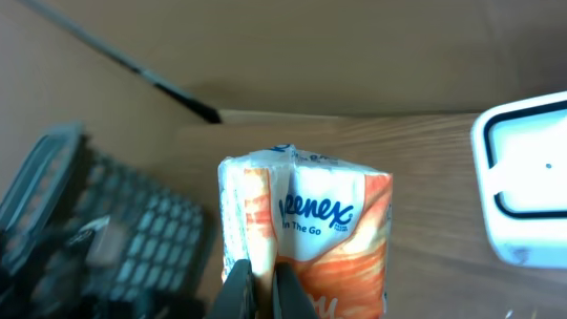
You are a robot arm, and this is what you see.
Tell me the distance from the viewpoint to the spot at (389, 153). I need it in inches. Leave out the unit.
17.7

Which one is more in the foreground, the spot at (248, 70) or the spot at (53, 77)?
spot at (248, 70)

Which is closer to where the photo was taken from, the spot at (342, 91) or the spot at (351, 254)?
spot at (351, 254)

